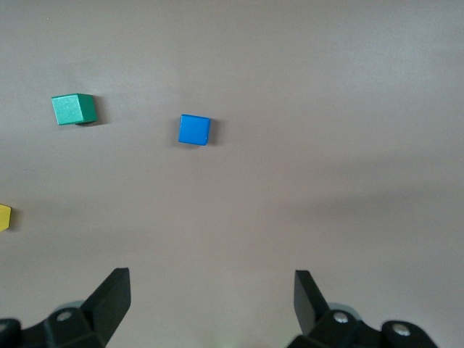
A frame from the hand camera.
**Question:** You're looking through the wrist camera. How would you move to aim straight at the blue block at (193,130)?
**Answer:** I'd say 5.7 cm left and 10.0 cm up.

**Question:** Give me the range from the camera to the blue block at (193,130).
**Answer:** It's roughly 49.8 cm from the lens.

